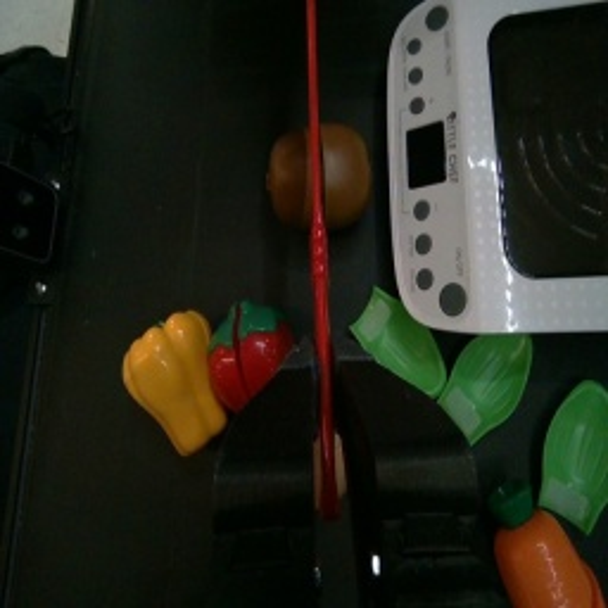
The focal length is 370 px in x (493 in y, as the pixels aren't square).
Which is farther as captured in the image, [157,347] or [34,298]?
[34,298]

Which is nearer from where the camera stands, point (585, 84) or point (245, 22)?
point (585, 84)

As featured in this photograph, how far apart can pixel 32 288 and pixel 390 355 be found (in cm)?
24.3

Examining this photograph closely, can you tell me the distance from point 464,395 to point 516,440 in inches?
1.19

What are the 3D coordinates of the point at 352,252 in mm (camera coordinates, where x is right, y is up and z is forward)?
(29, 23, 220)

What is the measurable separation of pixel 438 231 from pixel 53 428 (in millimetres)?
248

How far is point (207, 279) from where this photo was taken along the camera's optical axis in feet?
0.768

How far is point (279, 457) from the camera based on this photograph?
0.075 m

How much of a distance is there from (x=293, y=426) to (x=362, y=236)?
0.150 meters

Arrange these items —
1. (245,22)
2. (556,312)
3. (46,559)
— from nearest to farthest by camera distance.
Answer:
(556,312)
(46,559)
(245,22)

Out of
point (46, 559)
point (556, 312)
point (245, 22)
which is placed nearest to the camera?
point (556, 312)

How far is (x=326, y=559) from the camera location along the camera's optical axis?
7.64 inches

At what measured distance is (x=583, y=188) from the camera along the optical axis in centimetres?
17.5

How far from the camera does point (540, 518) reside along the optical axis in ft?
0.556

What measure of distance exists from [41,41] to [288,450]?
1.159 ft

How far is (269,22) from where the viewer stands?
0.866ft

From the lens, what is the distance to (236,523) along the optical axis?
7.1 centimetres

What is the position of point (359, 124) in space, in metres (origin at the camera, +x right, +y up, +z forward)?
(0.035, 0.085, 0.234)

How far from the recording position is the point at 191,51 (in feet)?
0.894

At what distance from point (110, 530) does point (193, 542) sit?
0.173ft

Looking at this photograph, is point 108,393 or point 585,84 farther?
point 108,393

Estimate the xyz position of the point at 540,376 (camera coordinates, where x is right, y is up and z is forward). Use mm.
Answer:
(123, -28, 193)

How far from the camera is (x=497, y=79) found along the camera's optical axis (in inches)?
7.47
